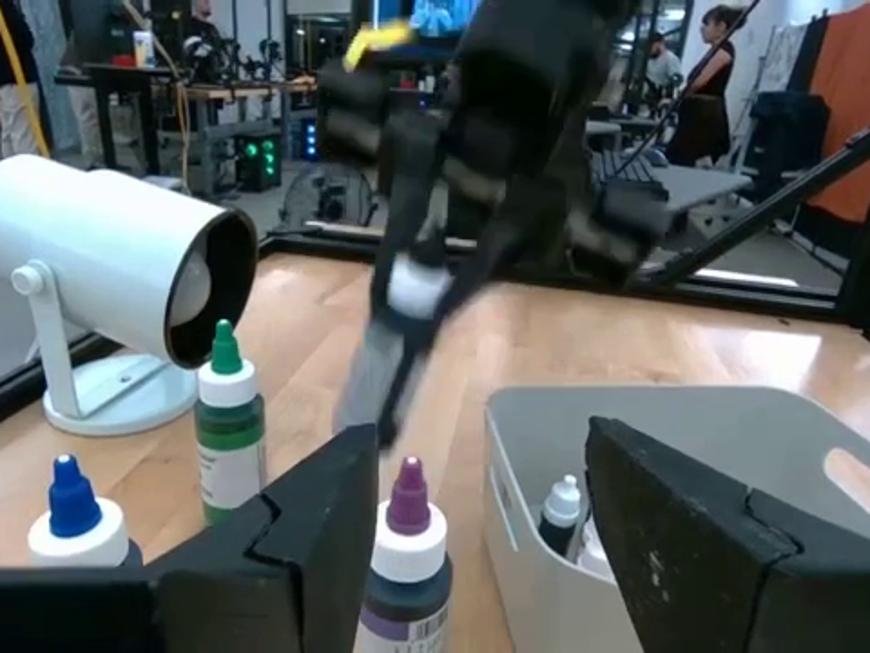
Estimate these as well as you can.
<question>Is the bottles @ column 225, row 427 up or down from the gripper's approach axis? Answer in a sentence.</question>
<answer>Move the gripper down.</answer>
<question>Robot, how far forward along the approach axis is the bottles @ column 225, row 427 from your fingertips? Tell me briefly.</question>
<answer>Something like 154 millimeters.</answer>
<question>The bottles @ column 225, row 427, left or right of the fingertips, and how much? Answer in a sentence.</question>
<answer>It's 107 millimeters left.</answer>
